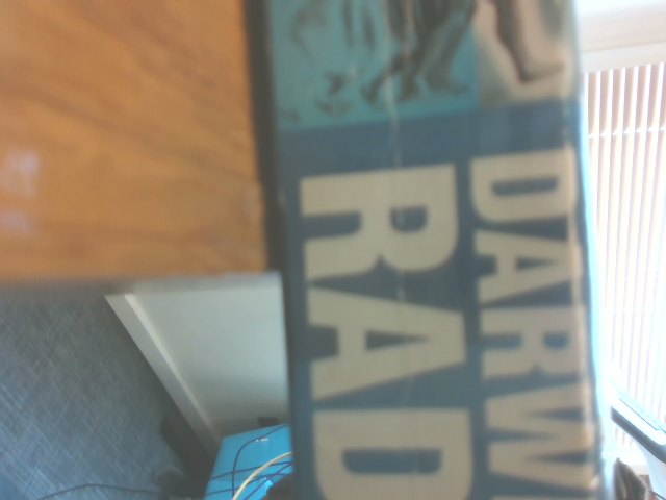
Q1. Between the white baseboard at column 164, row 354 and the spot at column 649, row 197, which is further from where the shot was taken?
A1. The white baseboard at column 164, row 354 is the farther one.

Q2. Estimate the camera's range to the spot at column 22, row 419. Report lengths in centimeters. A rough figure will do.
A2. 145 cm, roughly.

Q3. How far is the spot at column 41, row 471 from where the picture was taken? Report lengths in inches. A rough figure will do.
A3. That's 59 in.

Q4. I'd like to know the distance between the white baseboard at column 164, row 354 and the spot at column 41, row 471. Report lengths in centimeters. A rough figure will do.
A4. Looks like 49 cm.

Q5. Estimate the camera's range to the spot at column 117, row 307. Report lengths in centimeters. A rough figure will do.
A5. Roughly 180 cm from the viewpoint.

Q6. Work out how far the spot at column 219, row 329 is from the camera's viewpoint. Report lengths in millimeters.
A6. Roughly 1808 mm from the viewpoint.

